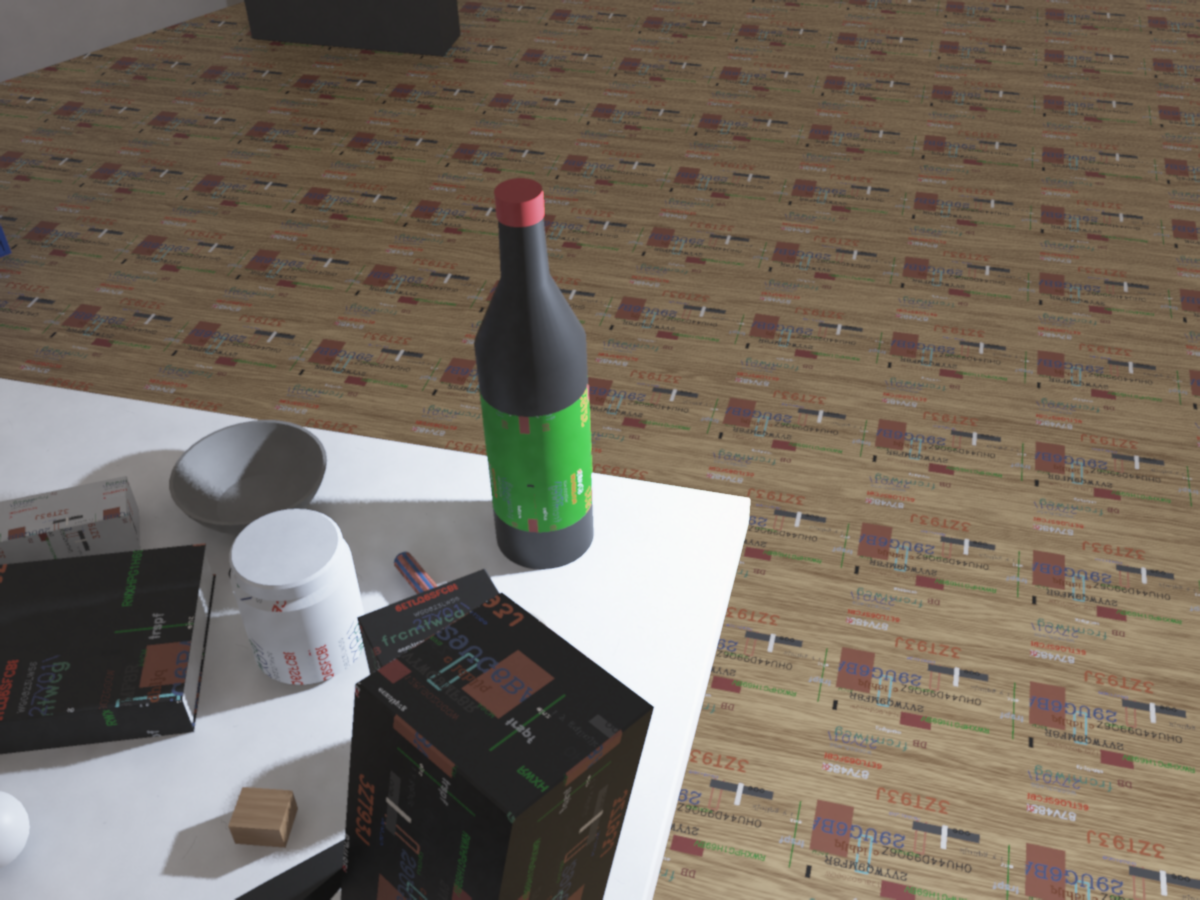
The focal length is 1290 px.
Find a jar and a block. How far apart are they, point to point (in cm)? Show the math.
Jar: at (297, 596), depth: about 83.3 cm
Block: at (263, 817), depth: about 79.2 cm
Gap across the image: about 13.1 cm
Depth gap = 83.3 - 79.2 = 4.1 cm
Distance = sqrt(gap across the image^2 + depth gap^2) = sqrt(13.1^2 + 4.1^2) = 13.7 cm
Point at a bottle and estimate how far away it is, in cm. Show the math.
Location: (534, 396)
Edges: (478, 377), (586, 370)
Apparent size = sqrt((586 - 478)^2 + (377 - 370)^2) = 108 px
True size: about 7.3 cm
Depth = focal length * true size / apparent size = 1290 * 7.3 / 108 = 87.2 cm
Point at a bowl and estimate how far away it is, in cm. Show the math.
Location: (248, 474)
Edges: (175, 502), (323, 445)
Apparent size = sqrt((323 - 175)^2 + (502 - 445)^2) = 159 px
True size: about 12.0 cm
Depth = focal length * true size / apparent size = 1290 * 12.0 / 159 = 97.4 cm
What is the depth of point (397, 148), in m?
2.87
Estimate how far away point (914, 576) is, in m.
1.87
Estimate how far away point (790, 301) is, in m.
2.39
